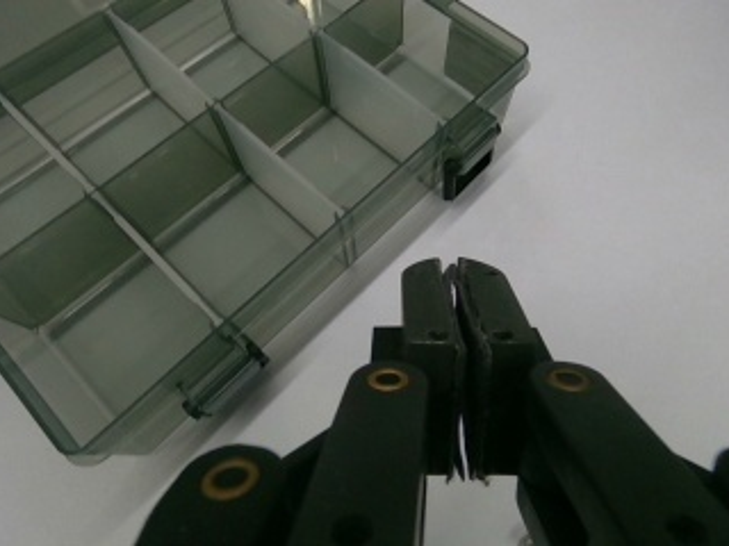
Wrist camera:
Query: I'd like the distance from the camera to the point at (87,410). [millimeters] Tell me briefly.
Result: The distance from the camera to the point at (87,410) is 172 mm.
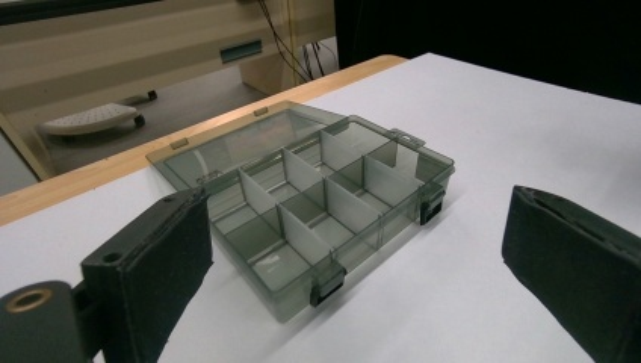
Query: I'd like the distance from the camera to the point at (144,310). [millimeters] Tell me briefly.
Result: The distance from the camera to the point at (144,310) is 62 mm.
